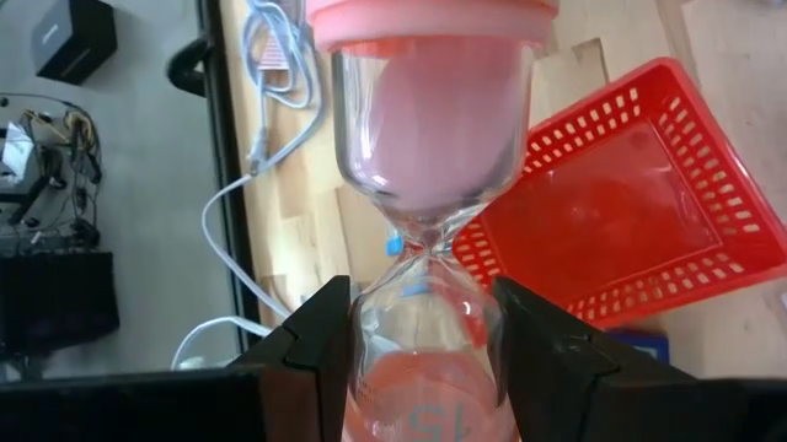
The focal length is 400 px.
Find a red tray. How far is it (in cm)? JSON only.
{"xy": [632, 227], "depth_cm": 24.4}
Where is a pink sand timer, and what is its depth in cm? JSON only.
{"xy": [433, 66], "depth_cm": 6.9}
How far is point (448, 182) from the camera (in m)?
0.074
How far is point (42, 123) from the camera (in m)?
2.631
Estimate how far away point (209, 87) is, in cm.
43.8
